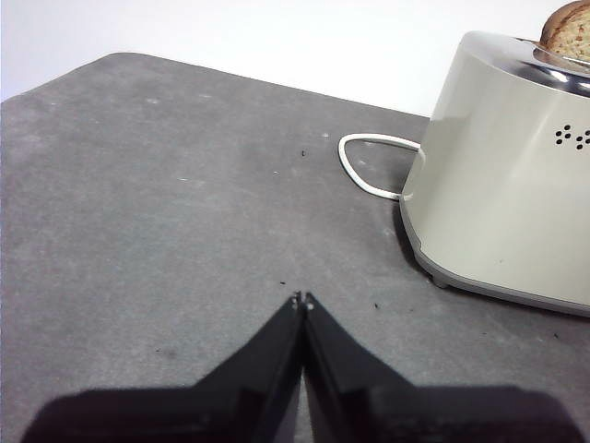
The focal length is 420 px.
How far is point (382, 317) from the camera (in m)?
0.306
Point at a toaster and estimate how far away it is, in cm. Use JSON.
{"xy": [507, 185], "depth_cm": 28.4}
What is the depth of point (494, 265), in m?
0.317
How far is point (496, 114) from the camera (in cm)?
27.4
